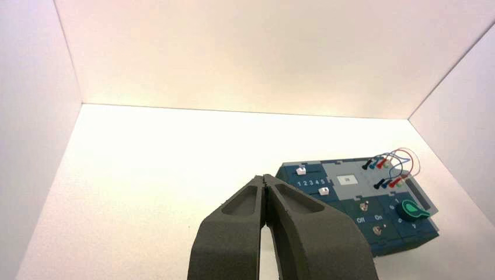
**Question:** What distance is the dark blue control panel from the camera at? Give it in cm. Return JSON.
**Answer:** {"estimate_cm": 54.3}

